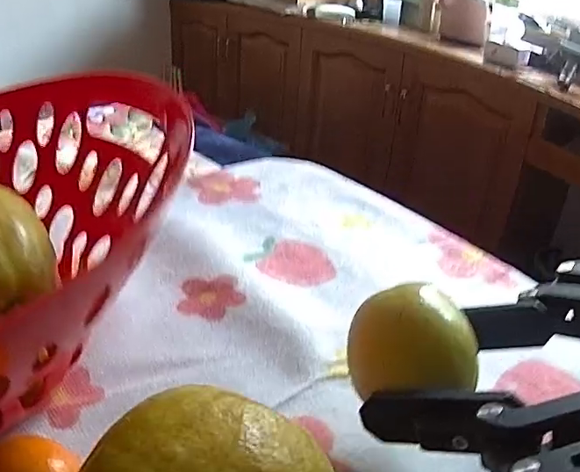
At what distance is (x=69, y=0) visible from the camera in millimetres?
1793

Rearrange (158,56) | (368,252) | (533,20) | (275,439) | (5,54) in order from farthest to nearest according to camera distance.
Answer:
(158,56) → (5,54) → (533,20) → (368,252) → (275,439)

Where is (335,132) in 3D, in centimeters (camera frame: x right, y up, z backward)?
(14.6, 32.2, -165.2)

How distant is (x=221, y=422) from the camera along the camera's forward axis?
9.3 cm

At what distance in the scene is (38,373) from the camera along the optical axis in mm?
148

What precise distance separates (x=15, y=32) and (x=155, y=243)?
6.020 feet

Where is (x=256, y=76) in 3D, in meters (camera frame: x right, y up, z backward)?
(-0.101, 0.567, -1.849)

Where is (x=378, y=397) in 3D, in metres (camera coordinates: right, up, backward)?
(0.030, -0.051, -0.168)

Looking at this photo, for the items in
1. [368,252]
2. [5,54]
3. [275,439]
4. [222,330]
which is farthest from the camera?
[5,54]

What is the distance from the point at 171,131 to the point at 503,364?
0.191 m

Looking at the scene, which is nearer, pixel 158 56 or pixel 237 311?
pixel 237 311

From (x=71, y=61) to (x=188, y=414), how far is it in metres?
2.115

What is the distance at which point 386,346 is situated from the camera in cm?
17.7

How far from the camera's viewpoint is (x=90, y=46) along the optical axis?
193.4 centimetres

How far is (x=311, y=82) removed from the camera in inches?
65.33

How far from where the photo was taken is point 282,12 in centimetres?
162.8

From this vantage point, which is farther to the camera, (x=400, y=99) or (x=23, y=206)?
(x=400, y=99)

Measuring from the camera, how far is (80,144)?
26.4 centimetres

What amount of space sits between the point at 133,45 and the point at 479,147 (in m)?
1.441

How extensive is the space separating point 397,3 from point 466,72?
0.554 meters

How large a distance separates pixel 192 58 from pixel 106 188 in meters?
1.974

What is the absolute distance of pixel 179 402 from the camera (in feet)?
0.319
